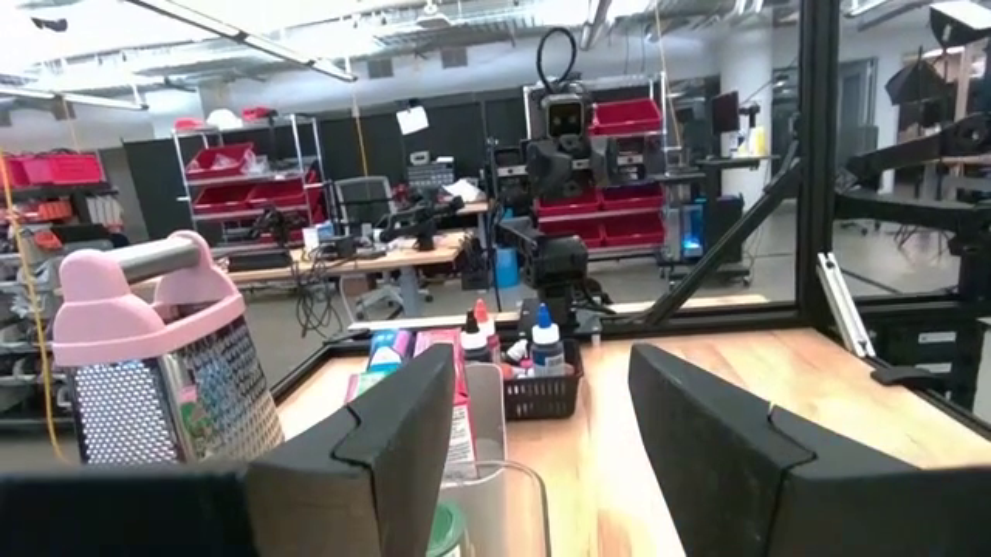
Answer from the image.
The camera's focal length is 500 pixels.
### Determine how far the end effector tips are from the small bottle at (545, 334). [inches] No need to be exact.
16 in.

